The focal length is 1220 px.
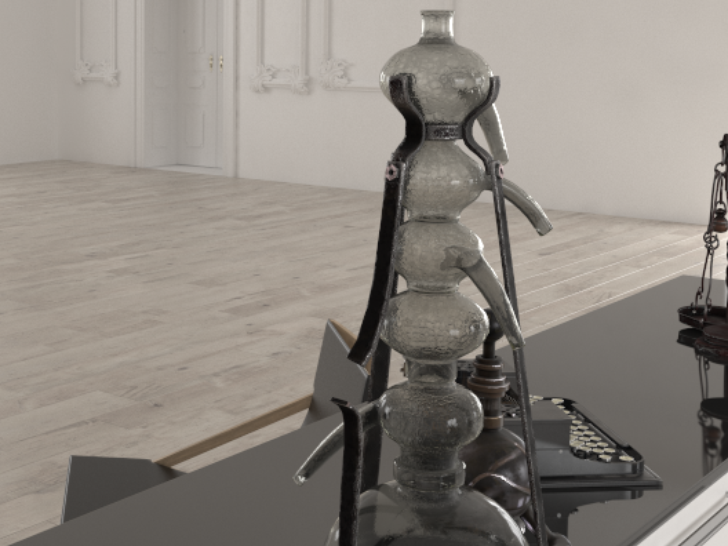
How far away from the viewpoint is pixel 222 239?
915cm

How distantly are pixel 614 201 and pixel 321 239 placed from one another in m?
2.95

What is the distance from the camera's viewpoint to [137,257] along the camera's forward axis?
328 inches

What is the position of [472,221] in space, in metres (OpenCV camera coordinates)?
(0.90, -0.44, 10.33)

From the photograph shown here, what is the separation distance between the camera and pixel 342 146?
12.3 metres

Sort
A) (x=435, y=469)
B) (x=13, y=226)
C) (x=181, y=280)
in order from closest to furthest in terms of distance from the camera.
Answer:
(x=435, y=469)
(x=181, y=280)
(x=13, y=226)

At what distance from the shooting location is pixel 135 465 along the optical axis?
322 cm

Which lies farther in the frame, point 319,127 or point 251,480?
point 319,127

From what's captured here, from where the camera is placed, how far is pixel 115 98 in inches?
553

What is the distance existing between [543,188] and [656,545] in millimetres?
9590

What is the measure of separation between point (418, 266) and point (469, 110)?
15cm

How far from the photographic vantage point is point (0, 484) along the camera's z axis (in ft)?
13.6

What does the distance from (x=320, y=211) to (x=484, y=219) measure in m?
1.42

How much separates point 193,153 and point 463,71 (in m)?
13.3

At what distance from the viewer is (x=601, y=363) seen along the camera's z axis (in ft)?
8.09

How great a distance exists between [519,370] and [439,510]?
0.15m

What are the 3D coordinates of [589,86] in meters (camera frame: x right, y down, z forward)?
(1.96, -1.64, 10.77)

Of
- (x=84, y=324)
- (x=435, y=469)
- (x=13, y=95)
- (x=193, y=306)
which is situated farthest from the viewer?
(x=13, y=95)

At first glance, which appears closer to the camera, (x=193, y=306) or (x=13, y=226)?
(x=193, y=306)

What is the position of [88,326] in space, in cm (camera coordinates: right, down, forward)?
(-144, 28, 636)

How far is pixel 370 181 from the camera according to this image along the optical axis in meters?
12.2

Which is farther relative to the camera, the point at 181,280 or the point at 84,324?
the point at 181,280

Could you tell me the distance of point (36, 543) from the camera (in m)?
1.53
